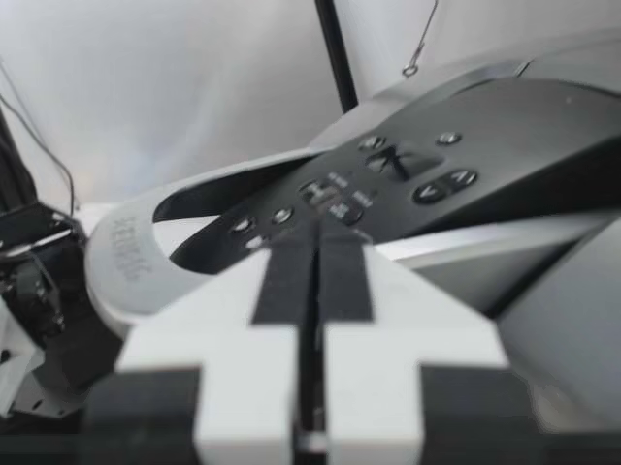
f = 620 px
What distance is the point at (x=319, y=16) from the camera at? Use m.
0.733 m
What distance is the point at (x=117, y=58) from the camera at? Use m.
0.805 m
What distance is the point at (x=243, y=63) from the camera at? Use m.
0.790 m
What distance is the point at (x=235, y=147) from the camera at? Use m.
0.856 m
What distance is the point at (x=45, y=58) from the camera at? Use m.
0.819 m
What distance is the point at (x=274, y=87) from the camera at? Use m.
0.804 m
